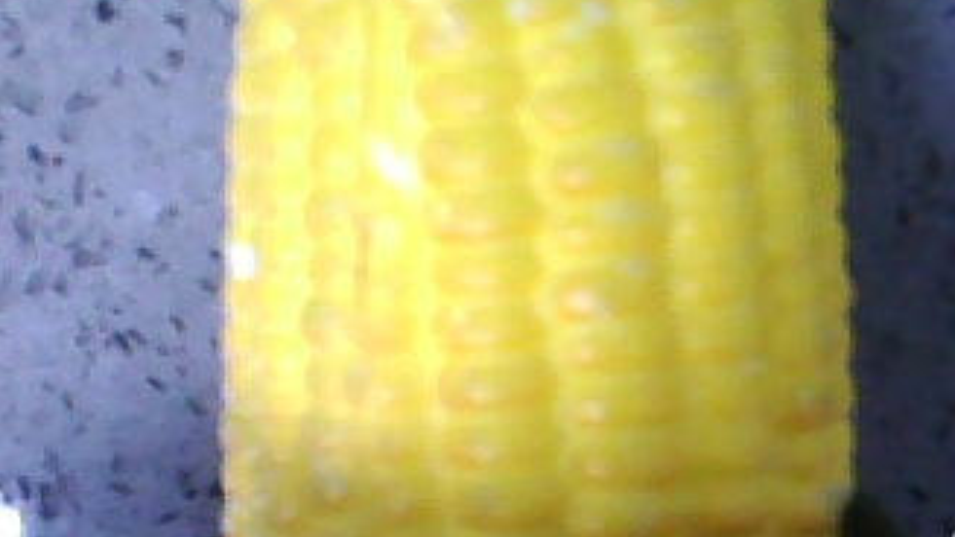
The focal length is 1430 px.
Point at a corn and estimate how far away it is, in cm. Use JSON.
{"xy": [538, 401], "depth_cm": 9.3}
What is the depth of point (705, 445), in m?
0.095
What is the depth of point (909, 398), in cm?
14.1
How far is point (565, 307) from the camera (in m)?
0.093
